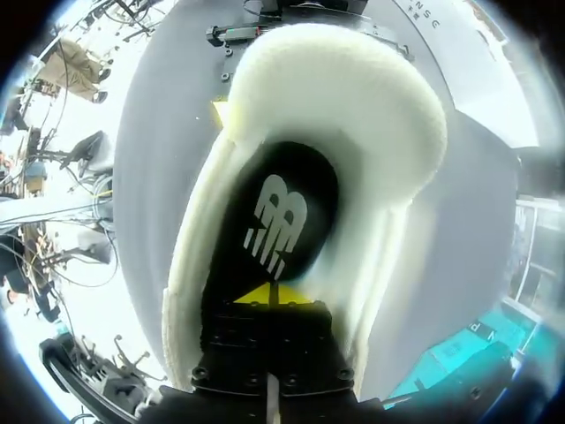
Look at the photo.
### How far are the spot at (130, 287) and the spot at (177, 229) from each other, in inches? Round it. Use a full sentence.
Going straight from the spot at (130, 287) to the spot at (177, 229) covers 4 inches.

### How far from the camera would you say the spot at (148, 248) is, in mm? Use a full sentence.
In camera coordinates, the spot at (148, 248) has a depth of 142 millimetres.

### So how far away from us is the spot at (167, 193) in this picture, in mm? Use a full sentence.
Seen from the camera, the spot at (167, 193) lies at a depth of 136 millimetres.

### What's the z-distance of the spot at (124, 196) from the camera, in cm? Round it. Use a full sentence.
In this image, the depth of the spot at (124, 196) is roughly 14 centimetres.

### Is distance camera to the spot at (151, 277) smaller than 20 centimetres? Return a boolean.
True

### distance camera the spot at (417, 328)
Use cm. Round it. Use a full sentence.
The distance between the lens and the spot at (417, 328) is 15 centimetres.

